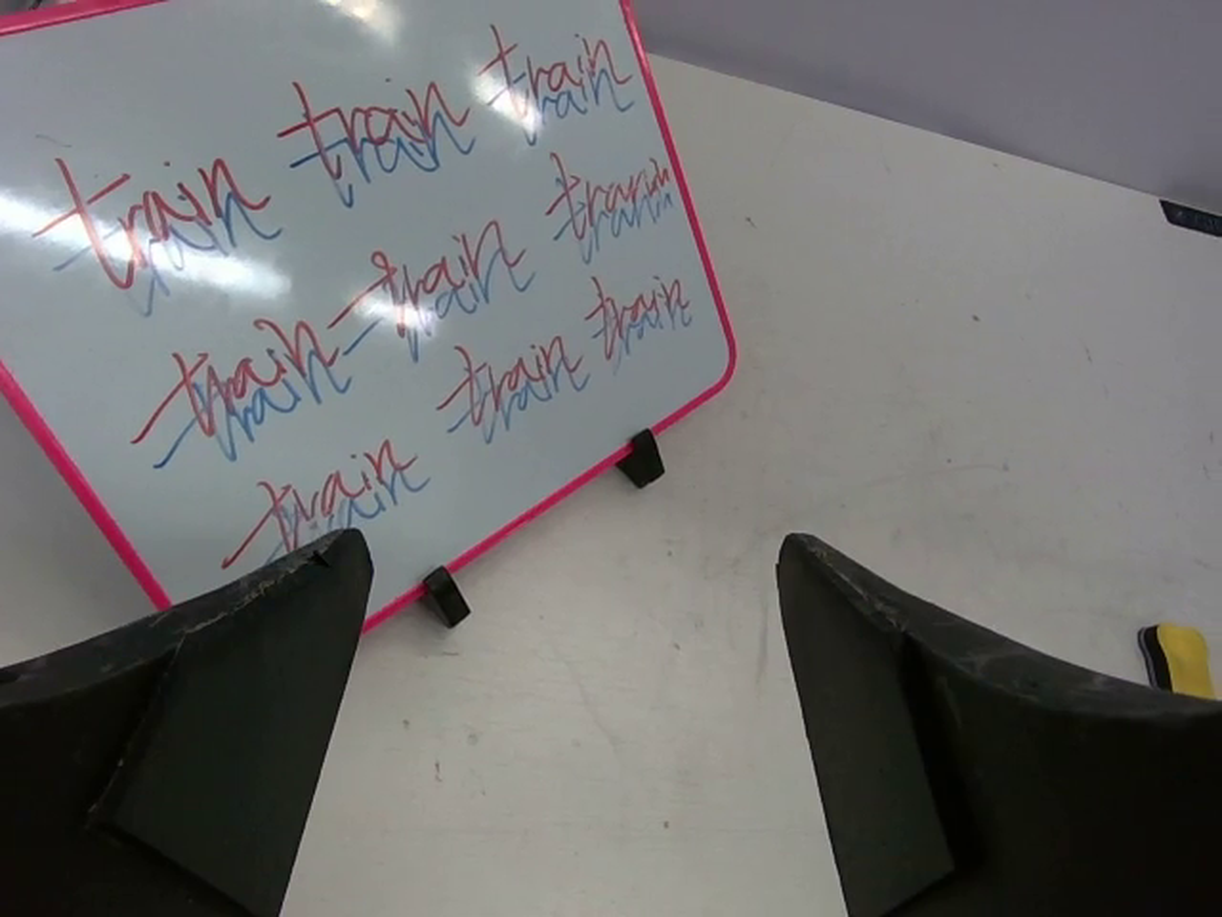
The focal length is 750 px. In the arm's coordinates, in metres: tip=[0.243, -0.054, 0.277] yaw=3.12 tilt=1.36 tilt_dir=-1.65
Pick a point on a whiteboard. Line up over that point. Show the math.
Whiteboard: at (354, 262)
Spot straight below the gripper: (436, 728)
Error right in the picture ~ -0.068 m
Error up in the picture ~ 0.183 m
Picture right, in the arm's axes = (cos(yaw), sin(yaw)) = (cos(3.12), sin(3.12)) = (-1.000, 0.022)
Picture up, in the arm's axes = (-sin(yaw), cos(yaw)) = (-0.022, -1.000)
Move = error right * picture right + error up * picture up = -0.068 * (-1.000, 0.022) + 0.183 * (-0.022, -1.000) = (0.064, -0.184) m
Target = tip + move = (0.243, -0.054) + (0.064, -0.184) = (0.307, -0.238) m
Distance to move = sqrt(0.064**2 + (-0.184)**2) = 0.195 m
Lined up already (within 0.02 m)? 0.195 >= 0.02, so no
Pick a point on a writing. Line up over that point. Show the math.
Writing: at (417, 134)
Spot straight below the gripper: (436, 728)
Error right in the picture ~ -0.048 m
Error up in the picture ~ 0.243 m
Picture right, in the arm's axes = (cos(yaw), sin(yaw)) = (cos(3.12), sin(3.12)) = (-1.000, 0.022)
Picture up, in the arm's axes = (-sin(yaw), cos(yaw)) = (-0.022, -1.000)
Move = error right * picture right + error up * picture up = -0.048 * (-1.000, 0.022) + 0.243 * (-0.022, -1.000) = (0.043, -0.244) m
Target = tip + move = (0.243, -0.054) + (0.043, -0.244) = (0.286, -0.298) m
Distance to move = sqrt(0.043**2 + (-0.244)**2) = 0.248 m
Lined up already (within 0.02 m)? 0.248 >= 0.02, so no
